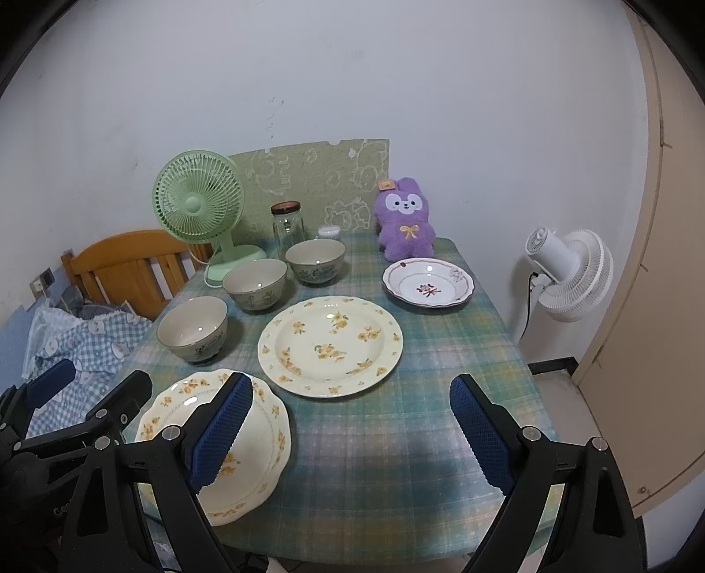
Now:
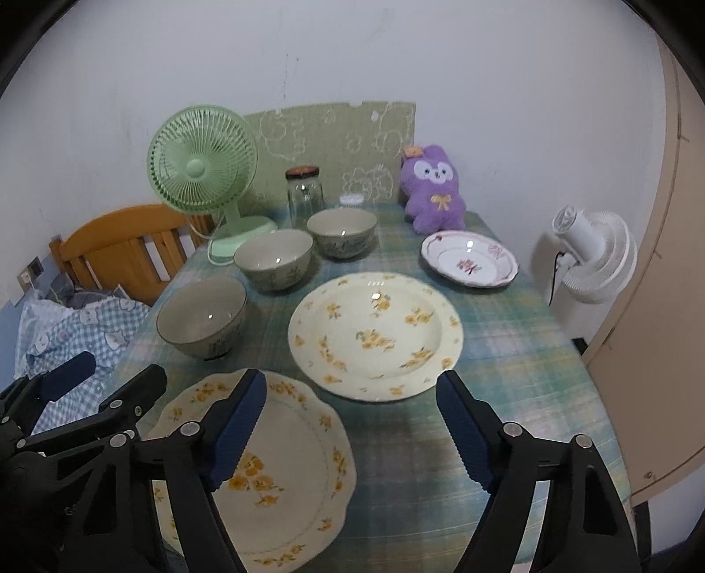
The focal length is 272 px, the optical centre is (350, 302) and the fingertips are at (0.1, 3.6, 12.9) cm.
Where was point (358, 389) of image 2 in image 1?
[304, 387]
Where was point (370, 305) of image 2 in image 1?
[330, 323]
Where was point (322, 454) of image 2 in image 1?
[270, 435]
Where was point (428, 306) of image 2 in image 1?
[376, 325]
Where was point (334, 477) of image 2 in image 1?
[276, 452]
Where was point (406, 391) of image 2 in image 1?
[342, 391]
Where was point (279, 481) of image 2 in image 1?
[237, 456]
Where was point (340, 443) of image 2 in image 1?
[283, 426]
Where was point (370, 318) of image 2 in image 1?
[329, 334]
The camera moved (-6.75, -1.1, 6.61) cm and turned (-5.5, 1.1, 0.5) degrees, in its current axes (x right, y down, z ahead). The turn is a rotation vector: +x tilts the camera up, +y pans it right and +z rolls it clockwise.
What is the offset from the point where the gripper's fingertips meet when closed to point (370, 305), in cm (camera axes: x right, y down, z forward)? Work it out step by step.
Same point in image 1: (330, 323)
Lens distortion: small
With the camera's turn undone = (330, 323) rotated by (5.5, -1.1, -0.5) degrees = (325, 297)
Disparity in x = 325 - 370 = -45 px
Pixels from centre = 325 - 350 = -25 px
Depth = (focal length × move right - pixels from centre × move ahead) / disparity = (272 × (-6.75) - (-25) × 6.61) / (-45) = (-1836 - (-165.25)) / (-45) = -1670.75 / (-45) = 37.1 cm
Right of the camera = (x - centre x) × depth / focal length = (370 - 350) × 37.1 / 272 = 2.7 cm
Down from the camera = (y - centre y) × depth / focal length = (305 - 302) × 37.1 / 272 = 0.4 cm
From the fingertips = (right, down, depth) - fingertips = (2.7, 0.4, 37.1) - (0.1, 3.6, 12.9) = (2.6, -3.2, 24.2) cm
Between the fingers? no
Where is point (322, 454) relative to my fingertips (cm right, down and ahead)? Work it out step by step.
Same point in image 1: (270, 435)
Lens distortion: too large to triangulate
Depth ≈ 21.5 cm
Right of the camera ≈ -2.5 cm
Down from the camera ≈ 13.6 cm
From the fingertips = (right, down, depth) - fingertips = (-2.5, 13.6, 21.5) - (0.1, 3.6, 12.9) = (-2.6, 10.0, 8.6) cm
Between the fingers? no
